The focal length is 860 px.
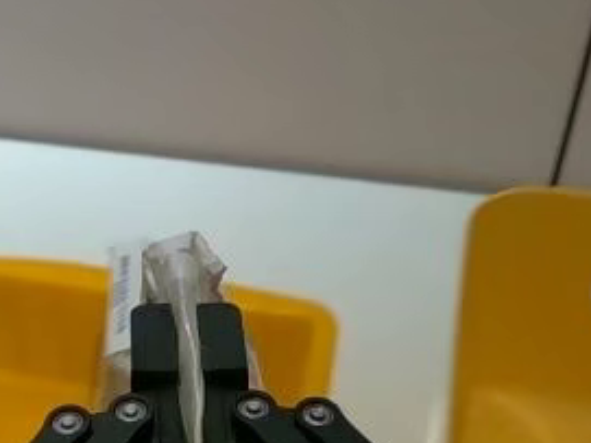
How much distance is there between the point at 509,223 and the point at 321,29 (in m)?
0.191

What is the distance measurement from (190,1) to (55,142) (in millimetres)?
154

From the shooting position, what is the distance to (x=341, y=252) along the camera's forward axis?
1.660 ft

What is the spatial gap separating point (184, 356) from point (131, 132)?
0.427 metres

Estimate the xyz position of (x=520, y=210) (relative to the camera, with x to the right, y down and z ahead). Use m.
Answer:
(0.089, -0.005, 0.364)

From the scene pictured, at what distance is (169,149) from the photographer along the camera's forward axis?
576 mm

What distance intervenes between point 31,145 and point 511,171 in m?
0.311

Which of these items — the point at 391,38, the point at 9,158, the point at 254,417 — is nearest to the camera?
the point at 254,417

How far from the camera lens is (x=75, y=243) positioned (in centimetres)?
49.7

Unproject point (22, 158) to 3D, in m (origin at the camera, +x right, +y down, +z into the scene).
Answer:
(-0.183, -0.042, 0.556)

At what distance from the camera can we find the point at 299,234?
20.25 inches

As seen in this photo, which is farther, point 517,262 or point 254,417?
point 517,262

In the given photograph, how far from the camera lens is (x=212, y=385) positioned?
0.527 feet

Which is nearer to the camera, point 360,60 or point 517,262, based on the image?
point 517,262

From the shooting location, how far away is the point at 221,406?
0.517 ft

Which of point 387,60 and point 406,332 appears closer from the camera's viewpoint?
point 406,332

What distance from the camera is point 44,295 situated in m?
0.376

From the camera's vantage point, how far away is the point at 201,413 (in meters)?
0.157

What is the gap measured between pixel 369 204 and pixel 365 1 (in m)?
0.123

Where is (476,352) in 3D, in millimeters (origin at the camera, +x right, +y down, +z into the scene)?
(81, 59, 412)

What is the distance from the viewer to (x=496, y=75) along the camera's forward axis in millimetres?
508

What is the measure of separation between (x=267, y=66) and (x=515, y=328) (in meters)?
0.219

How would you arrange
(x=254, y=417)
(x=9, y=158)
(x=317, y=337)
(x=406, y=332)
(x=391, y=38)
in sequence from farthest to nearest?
(x=9, y=158) > (x=391, y=38) > (x=406, y=332) > (x=317, y=337) > (x=254, y=417)
